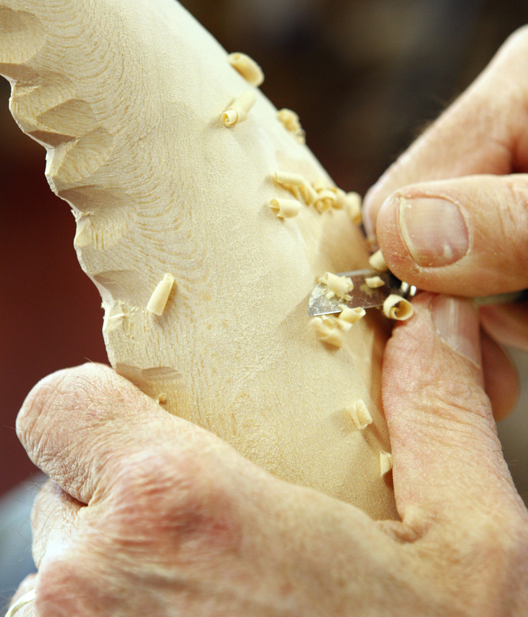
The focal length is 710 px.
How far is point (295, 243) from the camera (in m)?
0.157
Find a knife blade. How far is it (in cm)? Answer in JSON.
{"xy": [358, 292], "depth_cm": 16.5}
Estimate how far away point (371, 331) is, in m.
0.169
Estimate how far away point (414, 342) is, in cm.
16.7
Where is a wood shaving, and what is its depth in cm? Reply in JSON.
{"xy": [160, 295], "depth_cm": 14.3}
